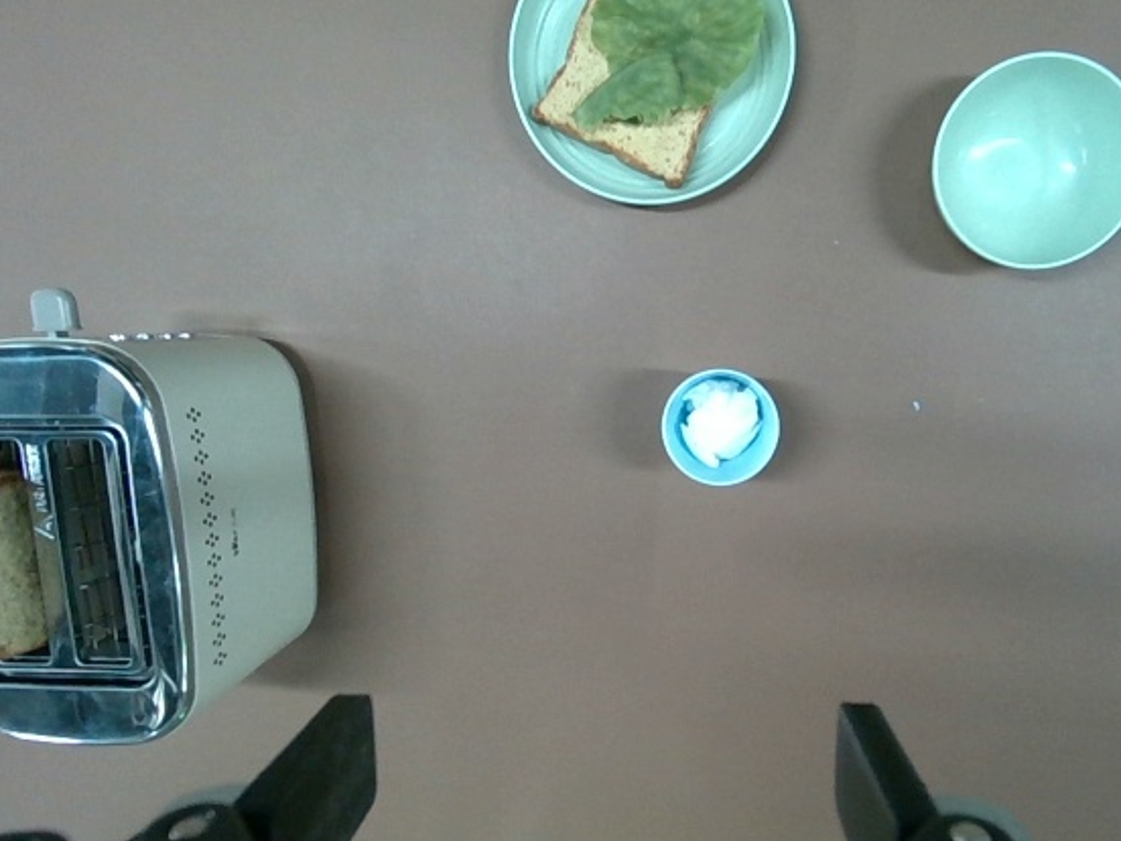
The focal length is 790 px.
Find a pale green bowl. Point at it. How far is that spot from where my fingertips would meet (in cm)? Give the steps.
Where the fingertips would meet: at (606, 745), depth ≈ 16.4 cm
Pale green bowl: at (1040, 149), depth ≈ 54.4 cm
Forward = object depth - fingertip depth = 54.4 - 16.4 = 38.0 cm
Right of the fingertips ≈ 27.8 cm
Down from the fingertips ≈ -27.0 cm
Straight-line distance = sqrt(forward^2 + right^2 + down^2) = sqrt(38.0^2 + 27.8^2 + (-27.0)^2) = 54.3 cm
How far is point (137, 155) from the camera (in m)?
0.607
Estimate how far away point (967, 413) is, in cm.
58.7
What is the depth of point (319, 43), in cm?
58.3
